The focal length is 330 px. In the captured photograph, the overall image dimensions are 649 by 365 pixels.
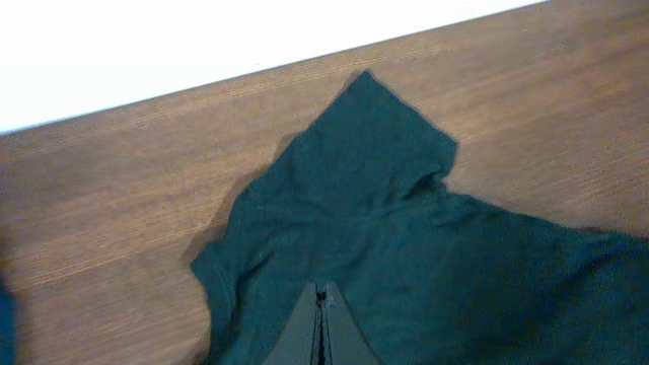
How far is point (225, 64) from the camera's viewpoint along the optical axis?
321mm

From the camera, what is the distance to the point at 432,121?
1.124ft

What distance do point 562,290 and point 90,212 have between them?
42.8 cm

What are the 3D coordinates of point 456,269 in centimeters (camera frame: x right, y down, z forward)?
(11.9, 7.8, 29.7)

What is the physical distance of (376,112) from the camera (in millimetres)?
336

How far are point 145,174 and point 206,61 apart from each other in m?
0.119

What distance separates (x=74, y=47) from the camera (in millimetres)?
250

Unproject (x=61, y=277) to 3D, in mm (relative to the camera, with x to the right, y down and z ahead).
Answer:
(-215, 77, 266)

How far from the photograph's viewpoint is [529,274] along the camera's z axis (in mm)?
301

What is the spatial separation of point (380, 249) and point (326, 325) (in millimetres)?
236

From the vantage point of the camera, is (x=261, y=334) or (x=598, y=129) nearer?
(x=261, y=334)

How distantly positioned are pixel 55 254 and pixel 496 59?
479 millimetres

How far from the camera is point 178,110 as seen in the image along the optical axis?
321 mm

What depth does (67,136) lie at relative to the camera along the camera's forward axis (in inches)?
11.91

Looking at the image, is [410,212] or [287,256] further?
[410,212]

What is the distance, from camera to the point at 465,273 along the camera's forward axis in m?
0.297

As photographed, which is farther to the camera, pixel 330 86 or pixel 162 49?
pixel 330 86

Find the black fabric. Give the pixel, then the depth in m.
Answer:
(426, 264), 0.296 m
